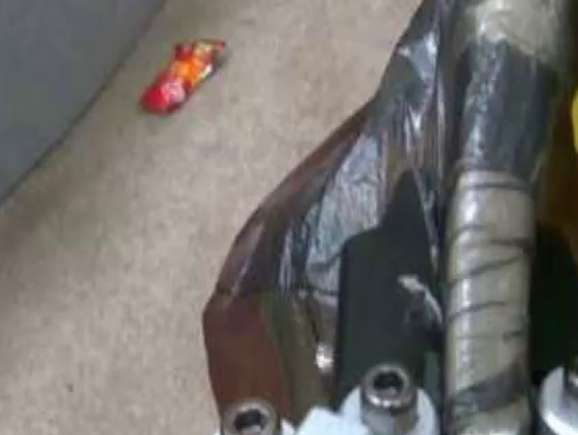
How far off is the point at <29, 147> from whoever took this picture?
Answer:
548 millimeters.
Depth of the point at <62, 337> from the viewer?
Answer:
485 millimeters.
How far does the point at <404, 403> lie from the point of view of this shot?
Answer:
89 millimeters.
